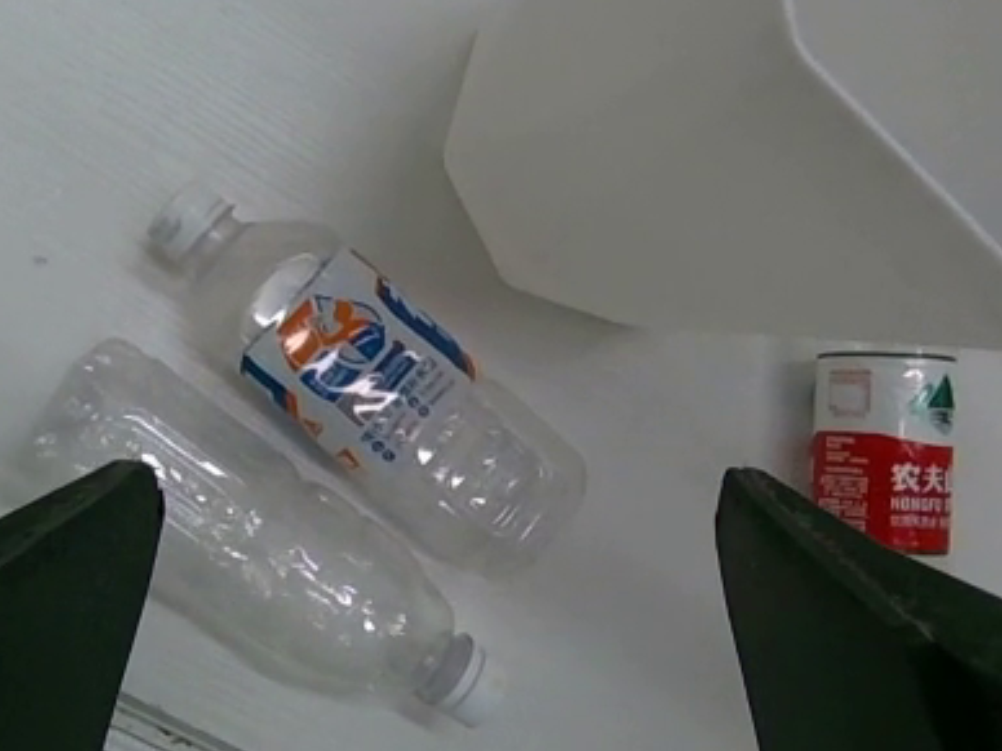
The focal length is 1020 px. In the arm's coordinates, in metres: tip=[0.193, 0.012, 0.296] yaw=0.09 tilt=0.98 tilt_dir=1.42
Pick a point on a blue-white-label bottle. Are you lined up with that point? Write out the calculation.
Blue-white-label bottle: pixel (398, 393)
Where the gripper would land if lowered straight down: (245, 453)
Offset right in the picture ≈ 0.054 m
Offset up in the picture ≈ 0.022 m
Picture right, in the arm's axes = (cos(yaw), sin(yaw)) = (cos(0.09), sin(0.09)) = (0.996, 0.090)
Picture up, in the arm's axes = (-sin(yaw), cos(yaw)) = (-0.090, 0.996)
Move = offset right × picture right + offset up × picture up = 0.054 × (0.996, 0.090) + 0.022 × (-0.090, 0.996) = (0.052, 0.027) m
Goal = tip + move = (0.193, 0.012) + (0.052, 0.027) = (0.245, 0.039) m
Length of the move = √(0.052² + 0.027²) = 0.059 m
Lined up (within 0.02 m)? 0.059 ≥ 0.02, so no
